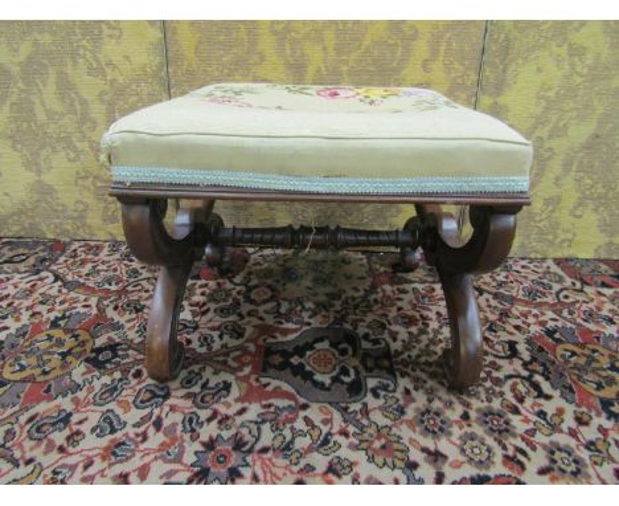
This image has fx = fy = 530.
[request] Give me the range from the camera to the decorative cord trim seen at [322, 183]. Answer in cm. Number only.
[reply] 58.2
[request] As seen in the photo, which lies farther from the camera: the tapestry seat cushion seen at [320, 143] or the wooden stool foot seen at [165, 323]?
[reply] wooden stool foot
[request] Estimate the camera's range to the stool seen at [316, 171]. Answer in cm. Number only.
[reply] 57.6
[request] Compared with the spot at pixel [310, 24], is the spot at pixel [373, 402] farther from the camera?
[reply] No
[request] Find the depth of the spot at pixel [447, 416]. Answer in cm. Number only.
[reply] 70.8
[request] Work out how far the spot at pixel [470, 404] is from the camera's viewpoint. Answer in cm. Number only.
[reply] 72.8
